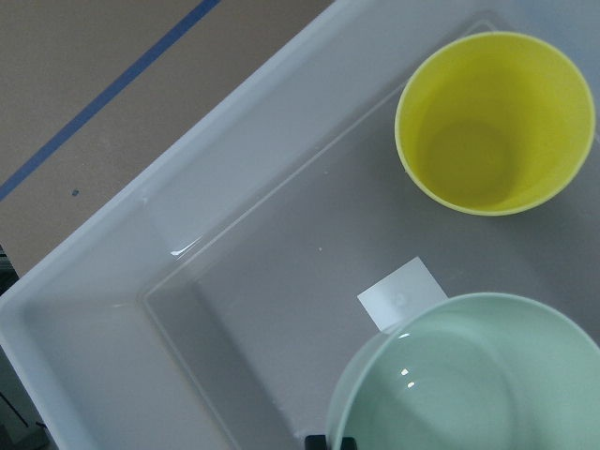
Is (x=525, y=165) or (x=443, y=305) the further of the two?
(x=525, y=165)

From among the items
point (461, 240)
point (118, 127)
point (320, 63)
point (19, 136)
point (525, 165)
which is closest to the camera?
point (320, 63)

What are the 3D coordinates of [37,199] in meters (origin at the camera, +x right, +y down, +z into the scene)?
(-0.203, -0.022, 0.336)

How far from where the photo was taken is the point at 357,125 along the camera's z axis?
0.278 m

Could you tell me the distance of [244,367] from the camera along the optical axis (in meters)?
0.288

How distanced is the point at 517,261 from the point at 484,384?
0.254ft

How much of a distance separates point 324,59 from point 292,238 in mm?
117

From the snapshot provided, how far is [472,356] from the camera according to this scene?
21.6 cm

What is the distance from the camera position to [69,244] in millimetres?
208

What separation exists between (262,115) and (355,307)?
130 mm

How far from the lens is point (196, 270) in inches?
11.80

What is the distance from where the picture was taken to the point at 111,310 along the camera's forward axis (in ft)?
0.921

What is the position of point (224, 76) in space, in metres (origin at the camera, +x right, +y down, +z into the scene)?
(-0.053, -0.105, 0.302)

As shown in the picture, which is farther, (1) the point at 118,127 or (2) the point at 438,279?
(1) the point at 118,127

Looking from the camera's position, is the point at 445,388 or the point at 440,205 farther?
the point at 440,205

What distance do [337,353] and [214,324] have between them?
0.085 meters

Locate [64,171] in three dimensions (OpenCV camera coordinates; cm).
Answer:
(-17.9, -4.3, 33.1)

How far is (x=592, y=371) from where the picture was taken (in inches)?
7.12

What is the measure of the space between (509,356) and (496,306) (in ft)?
0.115

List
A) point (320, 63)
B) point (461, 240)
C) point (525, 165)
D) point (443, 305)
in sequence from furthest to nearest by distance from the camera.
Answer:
point (461, 240), point (525, 165), point (320, 63), point (443, 305)

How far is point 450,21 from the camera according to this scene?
0.860 feet

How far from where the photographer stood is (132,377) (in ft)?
0.853

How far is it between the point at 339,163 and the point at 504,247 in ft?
0.362
